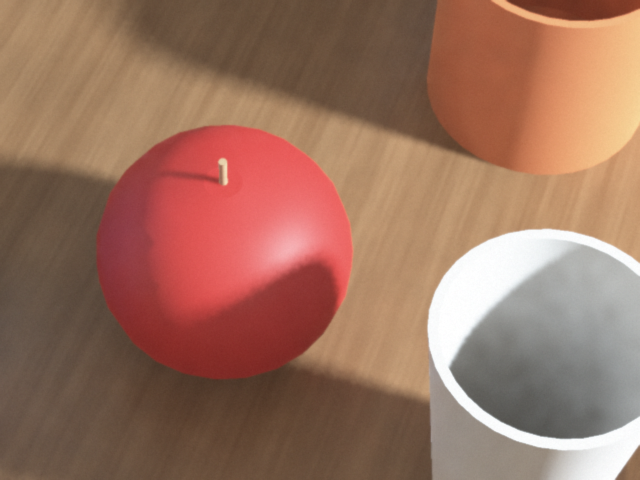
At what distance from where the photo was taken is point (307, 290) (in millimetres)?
497

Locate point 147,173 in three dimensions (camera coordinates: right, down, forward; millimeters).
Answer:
(-53, -21, 503)

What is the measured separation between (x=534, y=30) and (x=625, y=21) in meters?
0.030

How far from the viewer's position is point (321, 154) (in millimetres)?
597

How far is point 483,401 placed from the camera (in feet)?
1.691

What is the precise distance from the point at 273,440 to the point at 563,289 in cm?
11.5

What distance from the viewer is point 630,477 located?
1.402m

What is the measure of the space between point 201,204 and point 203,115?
0.121 metres

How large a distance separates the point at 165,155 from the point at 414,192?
11.7 cm

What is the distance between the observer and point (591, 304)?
0.474m

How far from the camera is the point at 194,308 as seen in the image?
489 millimetres

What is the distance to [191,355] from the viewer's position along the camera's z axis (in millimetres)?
501

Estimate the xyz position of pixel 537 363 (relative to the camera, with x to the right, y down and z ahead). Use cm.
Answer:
(6.7, 3.8, 50.3)

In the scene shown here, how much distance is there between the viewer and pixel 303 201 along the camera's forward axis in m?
0.499

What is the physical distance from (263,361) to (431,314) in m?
0.082

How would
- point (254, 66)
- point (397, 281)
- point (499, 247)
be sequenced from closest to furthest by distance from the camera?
point (499, 247), point (397, 281), point (254, 66)

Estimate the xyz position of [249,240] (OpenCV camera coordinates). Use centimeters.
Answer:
(-2.1, 0.0, 48.7)

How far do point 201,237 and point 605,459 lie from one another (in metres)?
0.137

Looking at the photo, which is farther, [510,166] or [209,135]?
[510,166]

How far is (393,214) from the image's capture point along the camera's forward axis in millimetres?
583

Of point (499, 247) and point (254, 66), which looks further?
point (254, 66)

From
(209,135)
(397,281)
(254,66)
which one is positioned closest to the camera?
(209,135)
